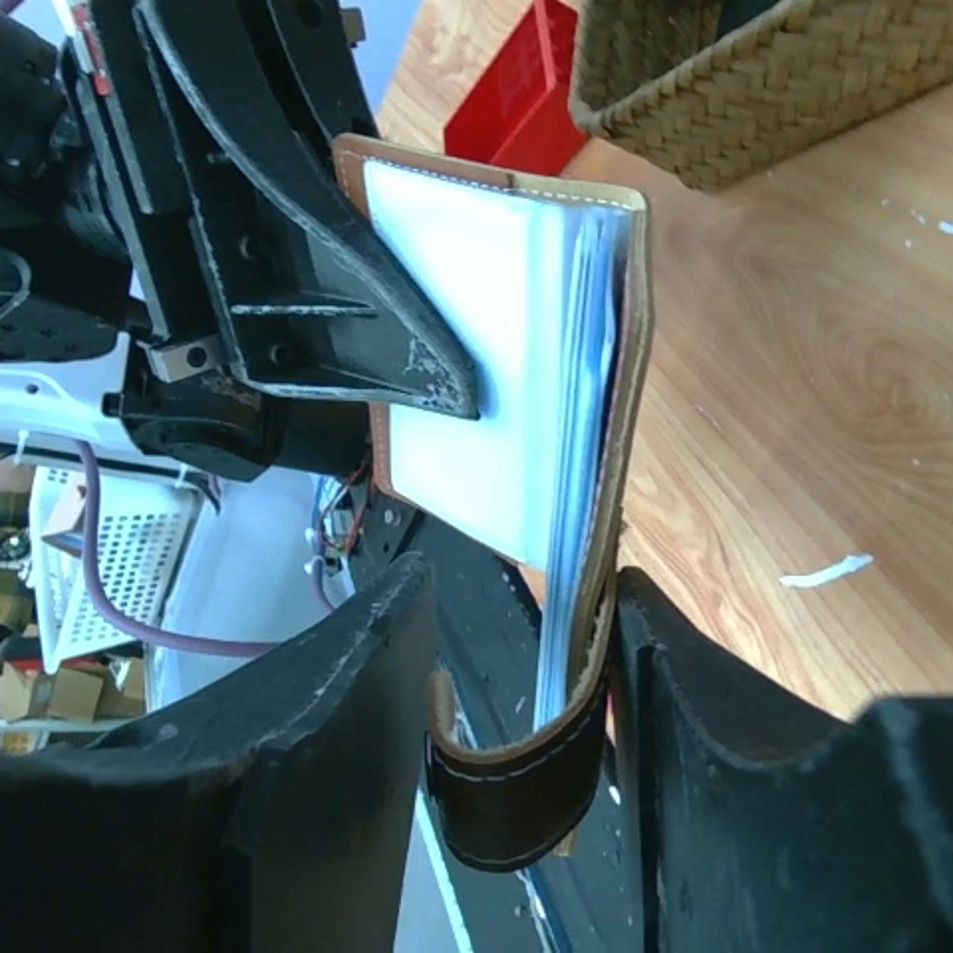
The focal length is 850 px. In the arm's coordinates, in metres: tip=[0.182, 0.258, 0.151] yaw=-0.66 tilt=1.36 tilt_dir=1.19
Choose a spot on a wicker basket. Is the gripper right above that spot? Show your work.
Wicker basket: at (711, 104)
Spot straight below the gripper: (936, 643)
Gap right in the image ≈ -0.019 m
Gap up in the image ≈ 0.168 m
Image right, in the arm's axes = (cos(yaw), sin(yaw)) = (cos(-0.66), sin(-0.66)) = (0.790, -0.613)
Image up, in the arm's axes = (-sin(yaw), cos(yaw)) = (0.613, 0.790)
Move = gap right * image right + gap up * image up = -0.019 * (0.790, -0.613) + 0.168 * (0.613, 0.790) = (0.088, 0.144) m
Target = tip + move = (0.182, 0.258) + (0.088, 0.144) = (0.270, 0.402) m
Length of the move = sqrt(0.088^2 + 0.144^2) = 0.169 m
Lined up (within 0.02 m)? 0.169 >= 0.02, so no
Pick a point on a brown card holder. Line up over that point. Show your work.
Brown card holder: at (511, 793)
Spot straight below the gripper: (936, 643)
Gap right in the image ≈ 0.016 m (measured parallel to the ground, though from here the point appears left of the landing spot)
Gap up in the image ≈ -0.036 m
Image right, in the arm's axes = (cos(yaw), sin(yaw)) = (cos(-0.66), sin(-0.66)) = (0.790, -0.613)
Image up, in the arm's axes = (-sin(yaw), cos(yaw)) = (0.613, 0.790)
Move = gap right * image right + gap up * image up = 0.016 * (0.790, -0.613) + (-0.036) * (0.613, 0.790) = (-0.009, -0.038) m
Target = tip + move = (0.182, 0.258) + (-0.009, -0.038) = (0.173, 0.220) m
Length of the move = sqrt((-0.009)^2 + (-0.038)^2) = 0.039 m
Lined up before moving (within 0.02 m)? 0.039 >= 0.02, so no
